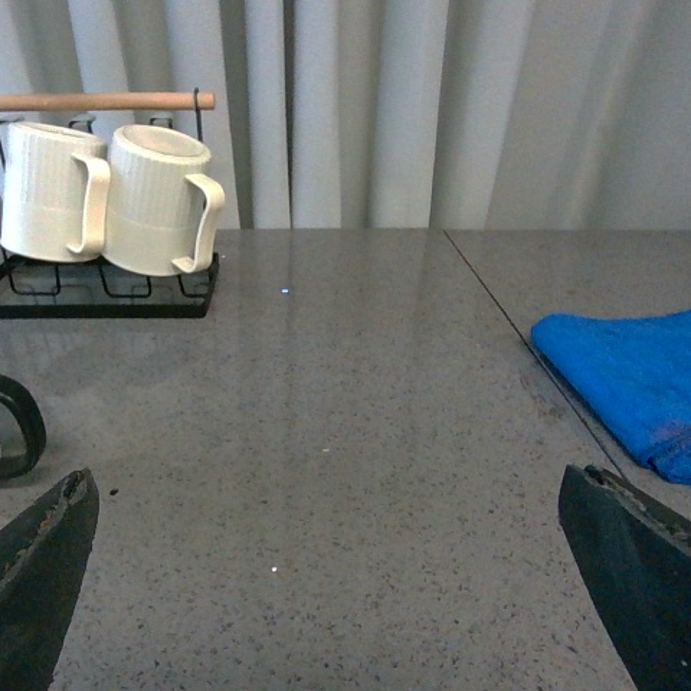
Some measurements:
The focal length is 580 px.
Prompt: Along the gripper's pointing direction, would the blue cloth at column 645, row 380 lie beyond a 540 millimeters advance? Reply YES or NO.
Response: NO.

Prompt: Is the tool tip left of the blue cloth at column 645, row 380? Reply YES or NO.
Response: YES.

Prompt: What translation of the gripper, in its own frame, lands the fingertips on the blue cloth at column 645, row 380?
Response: 240 millimeters right, 133 millimeters down and 238 millimeters forward.

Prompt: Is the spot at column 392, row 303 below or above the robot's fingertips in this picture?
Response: Above.

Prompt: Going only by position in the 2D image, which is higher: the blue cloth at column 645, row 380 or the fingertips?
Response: The blue cloth at column 645, row 380.

